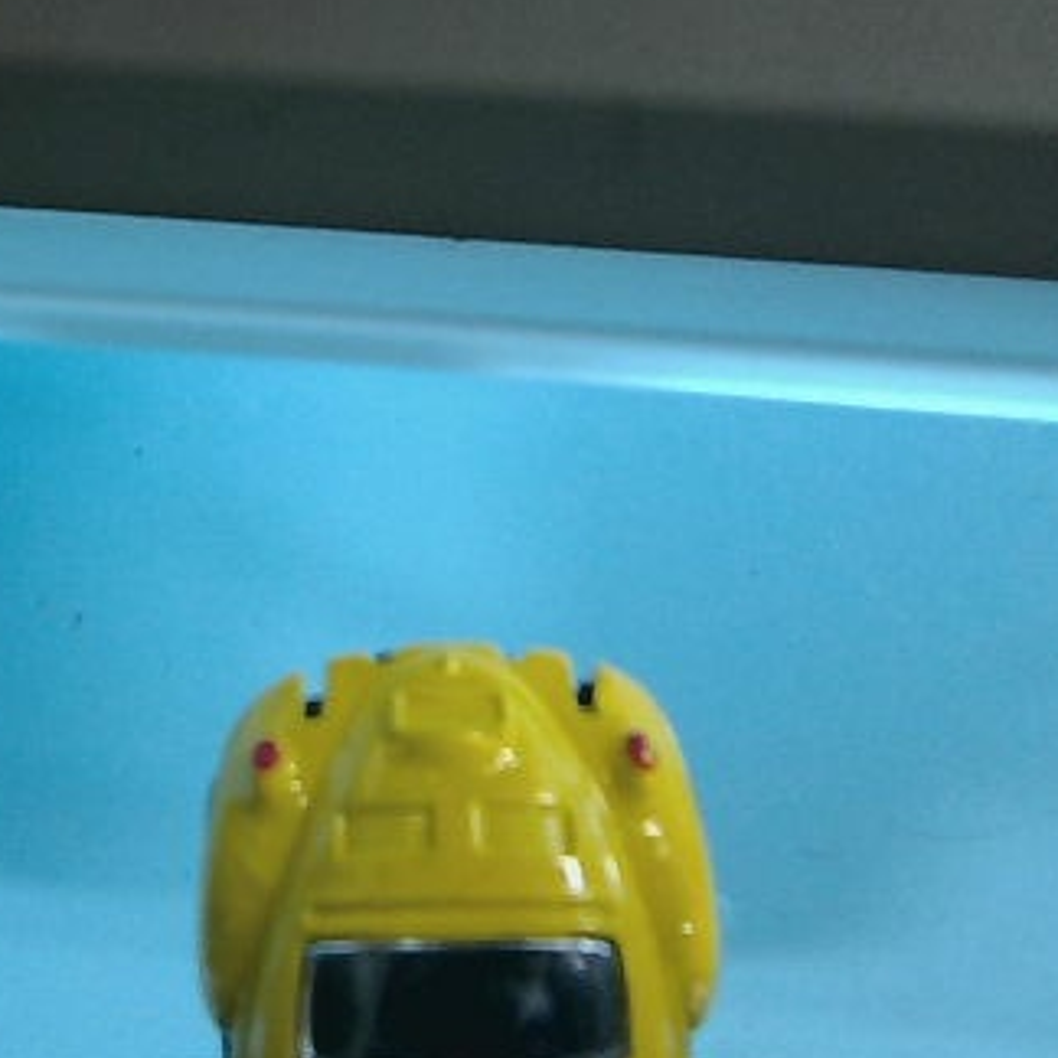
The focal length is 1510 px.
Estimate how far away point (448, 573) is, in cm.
25.8
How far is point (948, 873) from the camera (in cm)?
26.2
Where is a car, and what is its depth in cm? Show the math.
Pixel: (455, 880)
Endpoints: (204, 883), (713, 883)
Size in the image = 713 - 204 = 509 px
Real size ≈ 4.6 cm
Distance = focal length · real size / size in the image = 1510 · 4.6 / 509 = 13.6 cm
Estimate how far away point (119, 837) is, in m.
0.277
